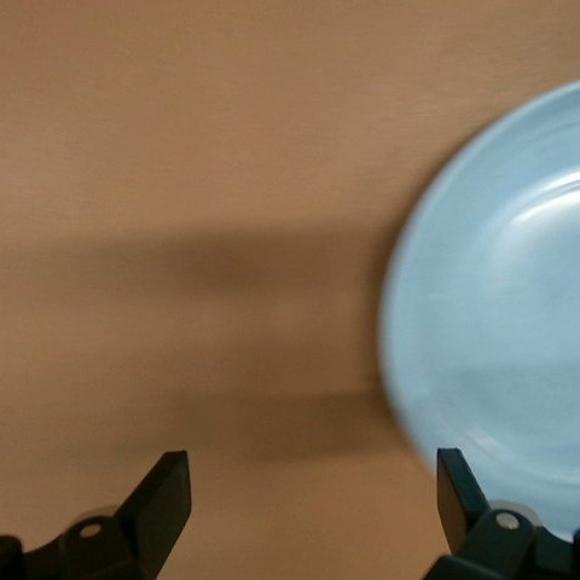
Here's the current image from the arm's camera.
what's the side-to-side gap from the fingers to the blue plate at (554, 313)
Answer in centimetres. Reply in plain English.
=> To be in line with the blue plate at (554, 313), the fingertips should slide 10.5 centimetres to the right.
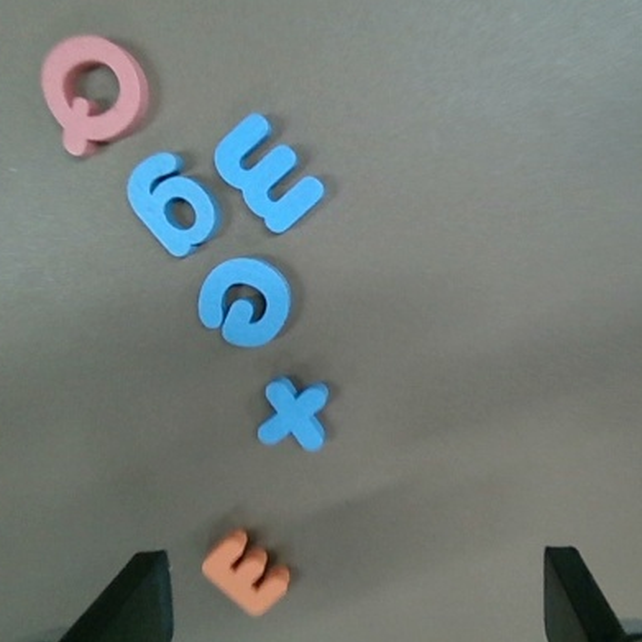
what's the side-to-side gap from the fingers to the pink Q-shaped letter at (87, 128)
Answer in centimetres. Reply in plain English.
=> To be in line with the pink Q-shaped letter at (87, 128), the fingertips should slide 9.3 centimetres to the left.
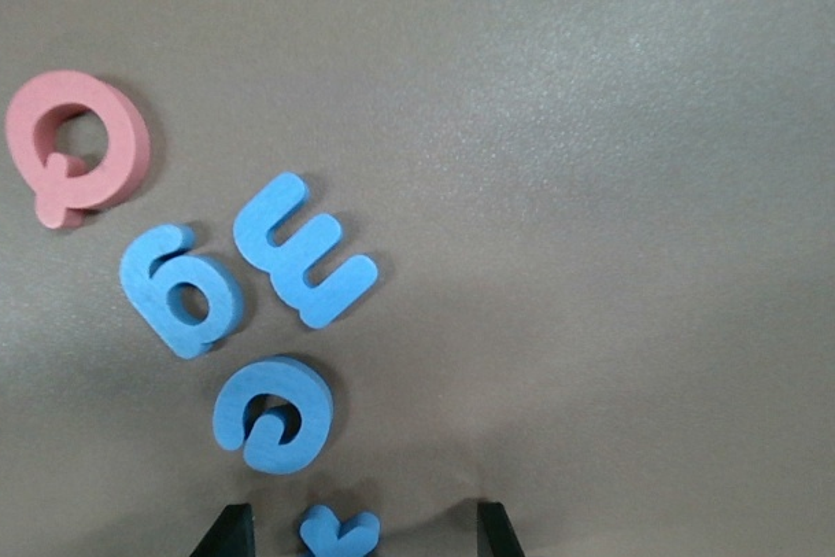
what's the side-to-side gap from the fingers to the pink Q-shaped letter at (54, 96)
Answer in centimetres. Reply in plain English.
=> To be in line with the pink Q-shaped letter at (54, 96), the fingertips should slide 7.4 centimetres to the left.
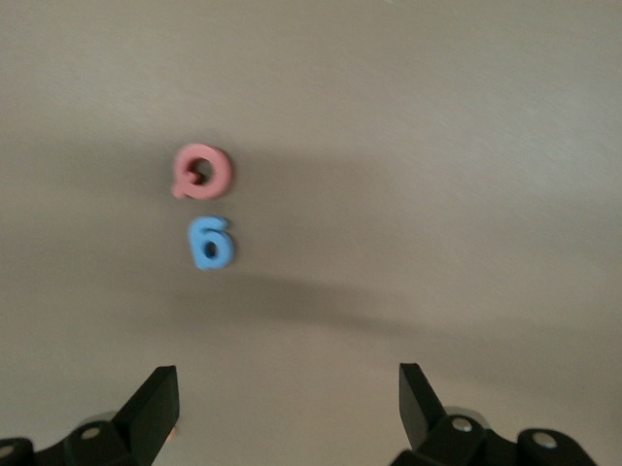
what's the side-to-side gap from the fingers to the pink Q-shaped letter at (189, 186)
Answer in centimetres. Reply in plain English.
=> To be in line with the pink Q-shaped letter at (189, 186), the fingertips should slide 6.4 centimetres to the left.
